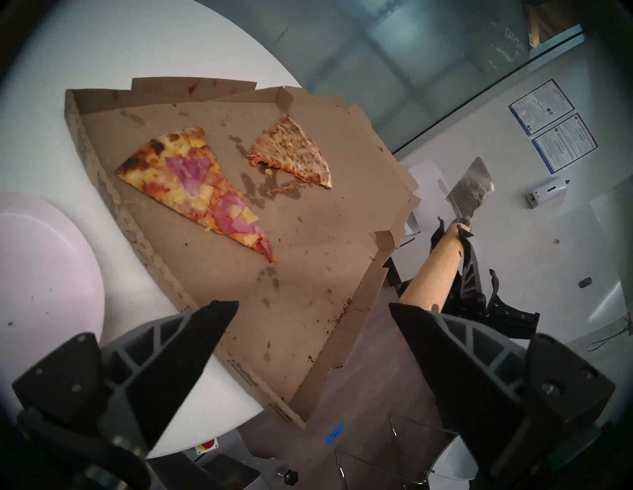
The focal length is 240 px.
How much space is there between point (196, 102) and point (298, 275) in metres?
0.317

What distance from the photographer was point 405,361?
1.787 metres

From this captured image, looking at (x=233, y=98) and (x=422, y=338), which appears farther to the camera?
(x=233, y=98)

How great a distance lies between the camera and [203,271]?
0.837 feet

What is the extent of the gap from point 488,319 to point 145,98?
482 mm

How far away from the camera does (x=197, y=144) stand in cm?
30.3

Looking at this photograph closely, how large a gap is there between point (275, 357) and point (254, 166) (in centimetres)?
28.2

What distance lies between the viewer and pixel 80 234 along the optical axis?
0.169 meters

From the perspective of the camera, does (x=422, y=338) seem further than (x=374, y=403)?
No

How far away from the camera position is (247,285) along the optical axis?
0.938 ft

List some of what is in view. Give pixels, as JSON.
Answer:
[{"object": "plate", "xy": [41, 267]}]

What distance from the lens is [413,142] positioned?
174.1 centimetres

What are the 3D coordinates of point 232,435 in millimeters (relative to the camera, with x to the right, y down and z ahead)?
(-282, 655, 725)

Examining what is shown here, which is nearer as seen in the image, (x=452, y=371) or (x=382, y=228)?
(x=452, y=371)

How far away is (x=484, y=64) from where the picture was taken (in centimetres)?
116.0

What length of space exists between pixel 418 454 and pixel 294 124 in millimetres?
2153

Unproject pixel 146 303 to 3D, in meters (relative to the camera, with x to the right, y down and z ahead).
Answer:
(-0.156, 0.056, 0.207)

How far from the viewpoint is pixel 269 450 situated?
0.872 m
